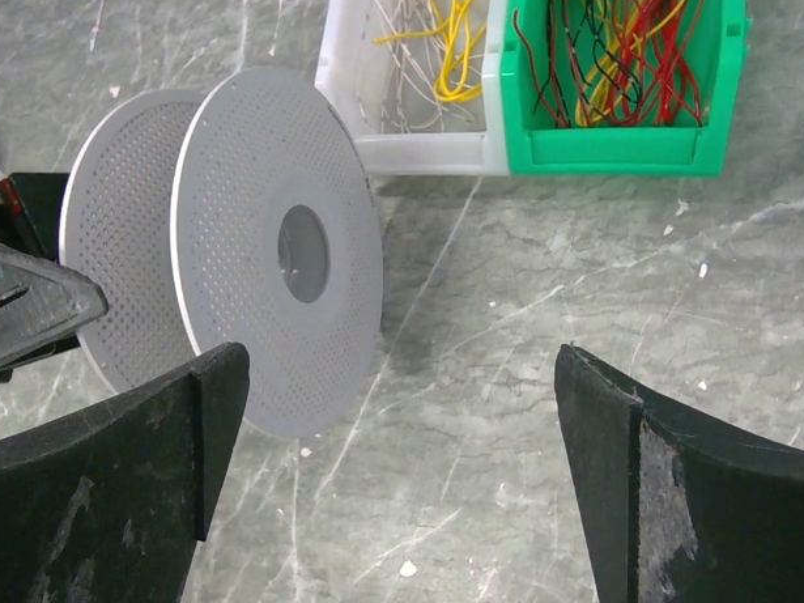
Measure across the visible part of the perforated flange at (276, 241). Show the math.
Real size: about 18.2 cm
Endpoints: (276, 71), (276, 434)
Size in pixels = 434 - 71 = 363 px
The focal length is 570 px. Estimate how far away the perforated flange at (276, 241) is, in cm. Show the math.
Distance from the camera = focal length * real size / size in pixels = 570 * 18.2 / 363 = 28.6 cm
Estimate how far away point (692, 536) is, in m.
0.073
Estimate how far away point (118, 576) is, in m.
0.085
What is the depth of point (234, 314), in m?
0.255
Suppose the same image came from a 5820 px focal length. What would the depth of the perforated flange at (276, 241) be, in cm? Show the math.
Distance from the camera = focal length * real size / size in pixels = 5820 * 18.2 / 363 = 291.8 cm
